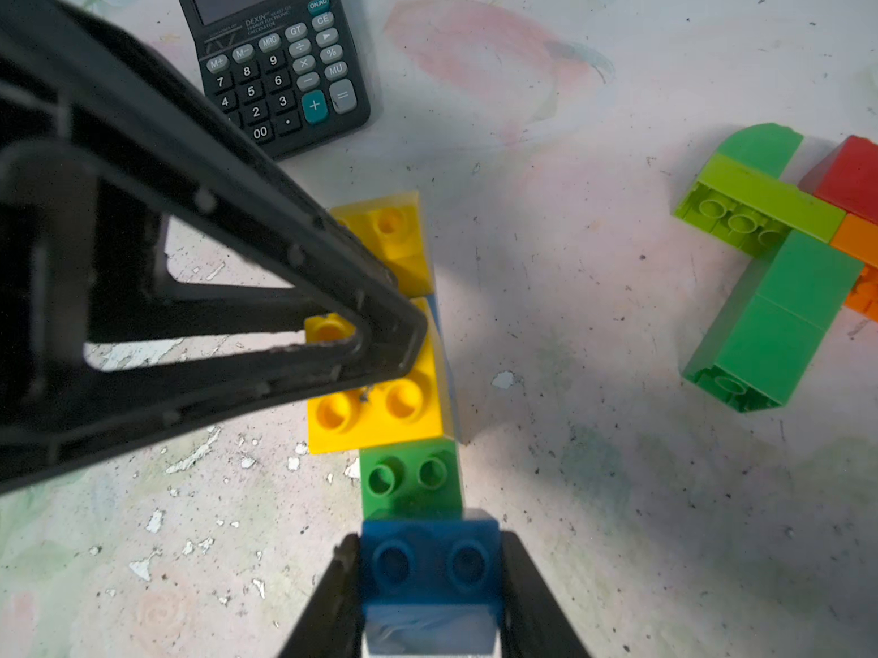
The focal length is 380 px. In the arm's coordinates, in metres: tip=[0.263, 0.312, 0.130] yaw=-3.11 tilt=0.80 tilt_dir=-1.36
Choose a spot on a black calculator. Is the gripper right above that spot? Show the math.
Black calculator: pixel (278, 61)
Spot straight below the gripper: (424, 549)
Gap right in the image ~ -0.130 m
Gap up in the image ~ 0.290 m
Image right, in the arm's axes = (cos(yaw), sin(yaw)) = (cos(-3.11), sin(-3.11)) = (-1.000, -0.032)
Image up, in the arm's axes = (-sin(yaw), cos(yaw)) = (0.032, -1.000)
Move = gap right * image right + gap up * image up = -0.130 * (-1.000, -0.032) + 0.290 * (0.032, -1.000) = (0.139, -0.286) m
Goal = tip + move = (0.263, 0.312) + (0.139, -0.286) = (0.402, 0.026) m
Distance to move = sqrt(0.139**2 + (-0.286)**2) = 0.318 m
Lined up (within 0.02 m)? 0.318 >= 0.02, so no
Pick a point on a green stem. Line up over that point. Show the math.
Green stem: pixel (801, 255)
Spot straight below the gripper: (424, 549)
Gap right in the image ~ 0.169 m
Gap up in the image ~ 0.110 m
Image right, in the arm's axes = (cos(yaw), sin(yaw)) = (cos(-3.11), sin(-3.11)) = (-1.000, -0.032)
Image up, in the arm's axes = (-sin(yaw), cos(yaw)) = (0.032, -1.000)
Move = gap right * image right + gap up * image up = 0.169 * (-1.000, -0.032) + 0.110 * (0.032, -1.000) = (-0.165, -0.115) m
Goal = tip + move = (0.263, 0.312) + (-0.165, -0.115) = (0.098, 0.197) m
Distance to move = sqrt((-0.165)**2 + (-0.115)**2) = 0.201 m
Lined up before moving (within 0.02 m)? 0.201 >= 0.02, so no
